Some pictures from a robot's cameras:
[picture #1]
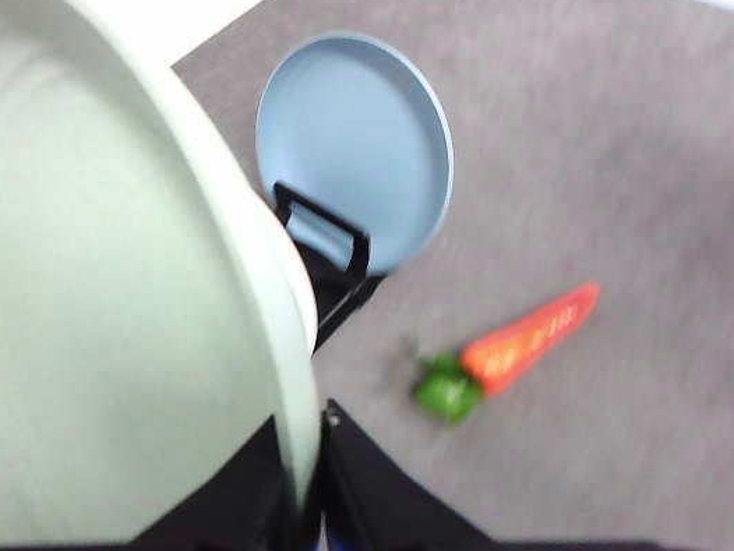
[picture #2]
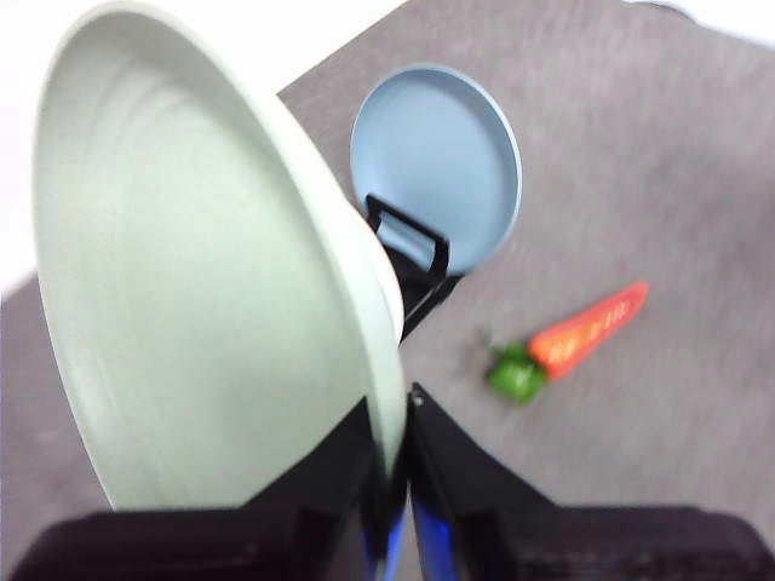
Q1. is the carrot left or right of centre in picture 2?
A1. right

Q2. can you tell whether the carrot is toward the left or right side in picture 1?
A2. right

